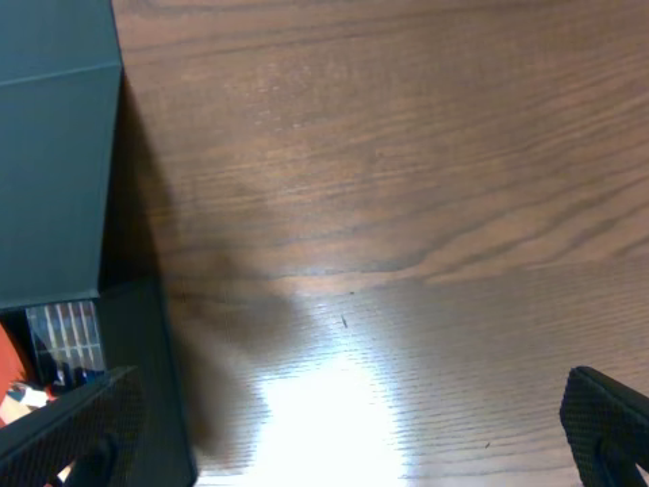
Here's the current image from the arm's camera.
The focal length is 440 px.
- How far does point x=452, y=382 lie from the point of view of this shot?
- 0.344 m.
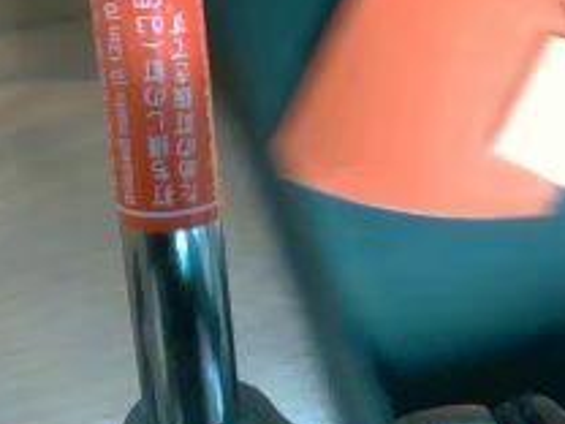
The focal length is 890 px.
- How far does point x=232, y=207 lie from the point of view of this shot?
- 0.256 m.
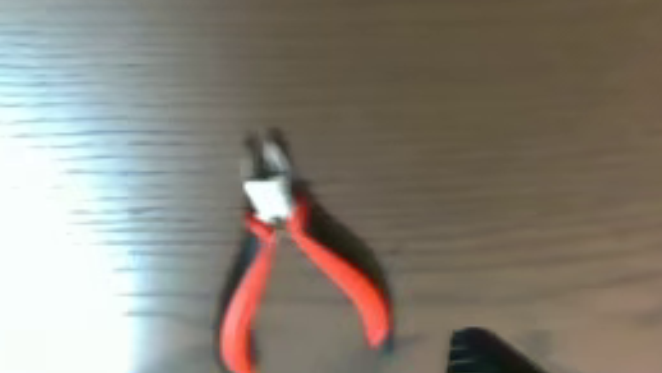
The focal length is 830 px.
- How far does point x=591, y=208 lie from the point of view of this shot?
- 0.359 m.
